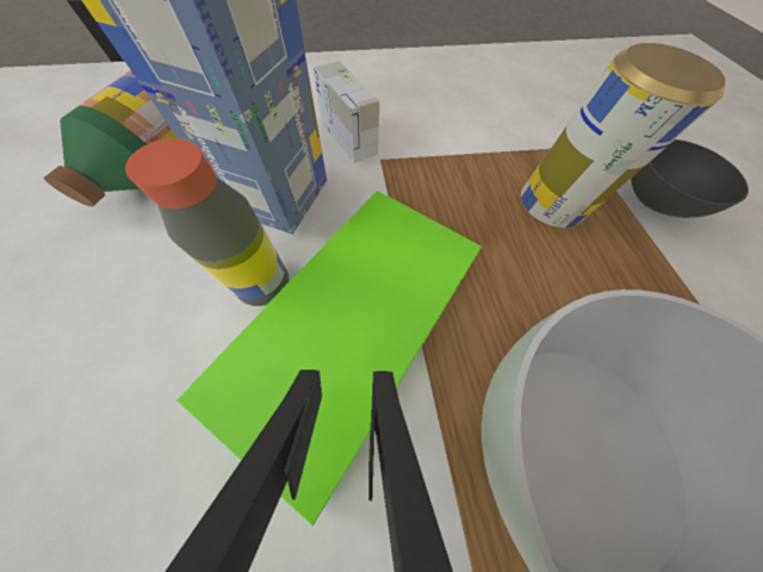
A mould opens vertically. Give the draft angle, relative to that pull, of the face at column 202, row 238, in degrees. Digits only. 22
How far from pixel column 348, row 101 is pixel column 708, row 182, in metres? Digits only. 0.380
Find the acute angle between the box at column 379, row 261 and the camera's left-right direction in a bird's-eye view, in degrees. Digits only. 56
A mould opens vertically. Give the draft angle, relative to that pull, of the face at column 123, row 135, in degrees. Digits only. 40
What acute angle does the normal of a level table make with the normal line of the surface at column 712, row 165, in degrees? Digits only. 84
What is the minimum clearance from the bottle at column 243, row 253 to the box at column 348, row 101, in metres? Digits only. 0.142
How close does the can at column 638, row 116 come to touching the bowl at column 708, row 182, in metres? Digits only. 0.048
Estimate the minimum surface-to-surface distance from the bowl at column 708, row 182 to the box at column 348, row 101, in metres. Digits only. 0.266
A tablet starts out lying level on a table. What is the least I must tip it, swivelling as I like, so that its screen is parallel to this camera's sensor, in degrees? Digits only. 26
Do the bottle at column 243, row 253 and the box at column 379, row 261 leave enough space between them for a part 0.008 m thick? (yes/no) yes
